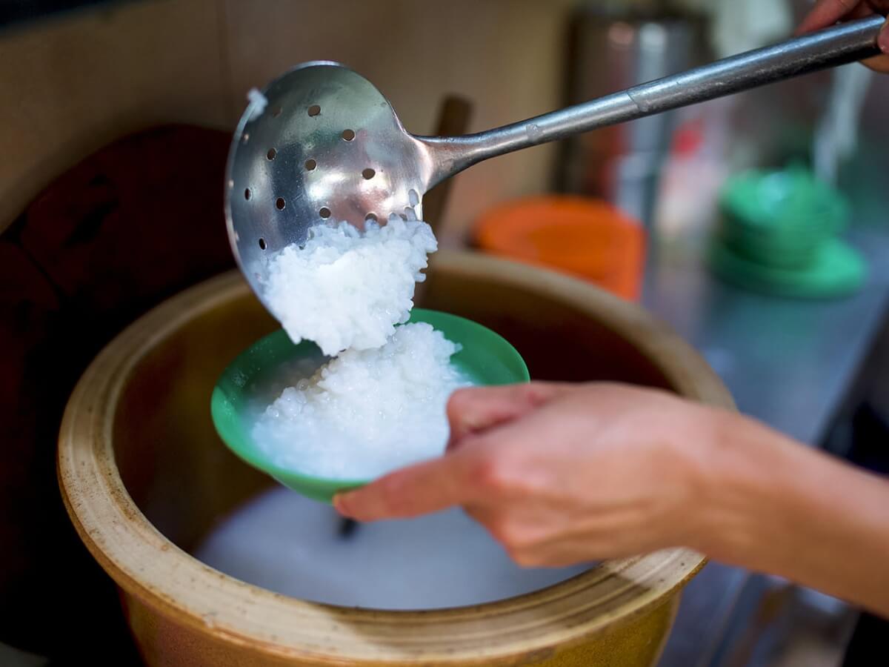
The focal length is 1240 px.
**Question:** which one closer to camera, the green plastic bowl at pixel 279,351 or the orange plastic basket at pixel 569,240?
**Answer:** Closer: the green plastic bowl

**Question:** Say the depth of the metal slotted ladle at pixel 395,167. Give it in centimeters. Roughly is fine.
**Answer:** 57 cm from the camera.

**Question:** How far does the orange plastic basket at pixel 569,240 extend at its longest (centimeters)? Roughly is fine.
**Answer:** It's about 13 cm long.

